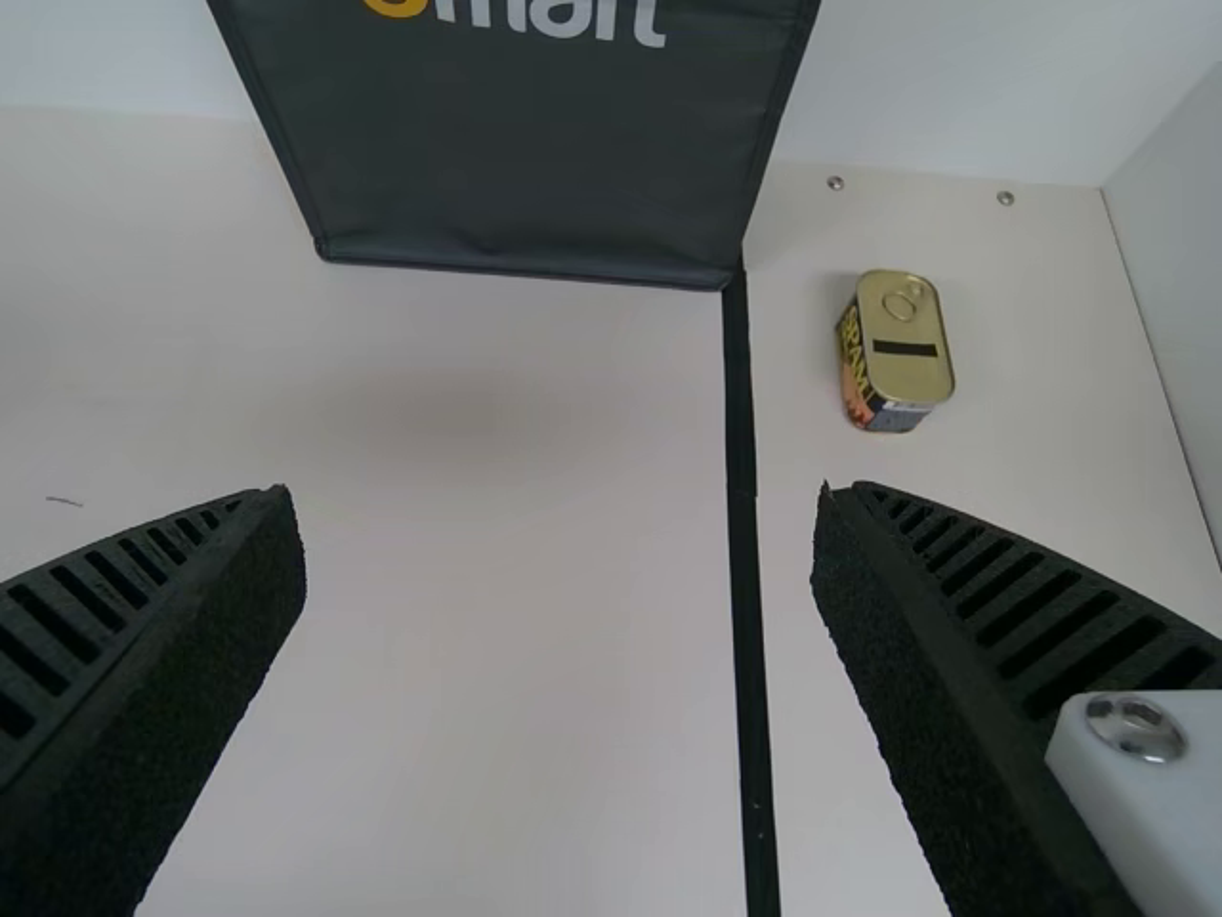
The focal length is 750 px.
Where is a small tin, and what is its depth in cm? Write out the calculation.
Pixel: (898, 373)
Opposite edges: (889, 271), (901, 431)
Size in pixels = √((901 - 889)² + (431 - 271)²) = 160 px
Actual size ≈ 10.7 cm
Depth = focal length × actual size / size in pixels = 750 × 10.7 / 160 = 50.2 cm
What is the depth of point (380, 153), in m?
0.441
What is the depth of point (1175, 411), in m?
0.522
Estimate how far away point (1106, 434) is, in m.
0.511
